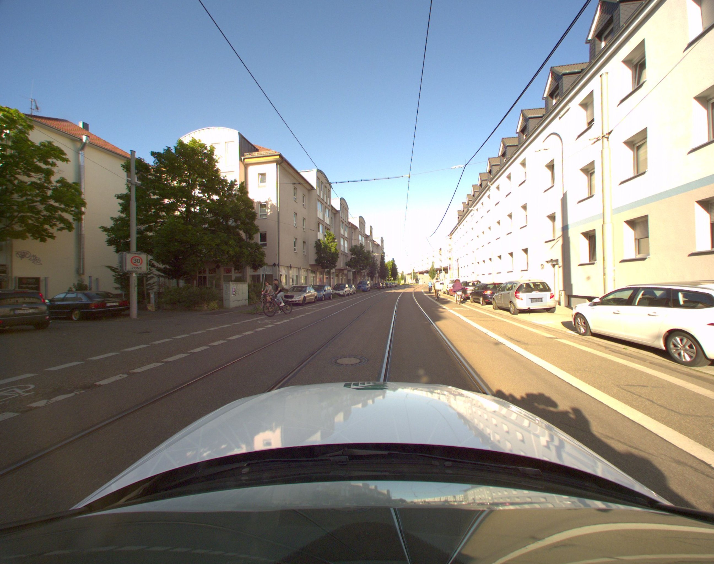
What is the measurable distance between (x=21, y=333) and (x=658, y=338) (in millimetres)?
17999

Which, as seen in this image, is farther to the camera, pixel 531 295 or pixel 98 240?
pixel 98 240

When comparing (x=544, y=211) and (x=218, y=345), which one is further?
(x=544, y=211)

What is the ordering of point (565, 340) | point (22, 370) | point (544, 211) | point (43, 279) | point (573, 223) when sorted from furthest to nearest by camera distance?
point (43, 279), point (544, 211), point (573, 223), point (565, 340), point (22, 370)

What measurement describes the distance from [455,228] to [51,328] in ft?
156

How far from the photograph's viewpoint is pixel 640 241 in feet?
34.3

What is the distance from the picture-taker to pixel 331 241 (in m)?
30.9

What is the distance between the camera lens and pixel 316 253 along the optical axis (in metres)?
31.9

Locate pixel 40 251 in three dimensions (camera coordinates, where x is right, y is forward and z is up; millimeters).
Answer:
(-25648, 21281, 2239)

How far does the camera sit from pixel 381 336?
7.64 m

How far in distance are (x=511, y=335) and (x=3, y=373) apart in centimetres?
1115

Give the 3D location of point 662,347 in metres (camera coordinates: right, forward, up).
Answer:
(5.91, 5.26, -1.31)

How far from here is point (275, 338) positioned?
7.53 meters

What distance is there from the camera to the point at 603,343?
659 centimetres

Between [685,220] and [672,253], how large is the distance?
1.05m

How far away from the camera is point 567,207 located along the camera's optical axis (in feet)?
45.8

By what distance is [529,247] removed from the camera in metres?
18.2

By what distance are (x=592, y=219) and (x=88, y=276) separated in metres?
37.4

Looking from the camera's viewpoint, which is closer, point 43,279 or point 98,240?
point 43,279

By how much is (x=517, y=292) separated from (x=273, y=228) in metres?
20.1

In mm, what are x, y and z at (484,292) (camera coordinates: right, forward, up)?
(7872, 17225, -758)

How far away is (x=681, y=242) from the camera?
8.29 metres

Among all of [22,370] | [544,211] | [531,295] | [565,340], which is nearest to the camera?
[22,370]
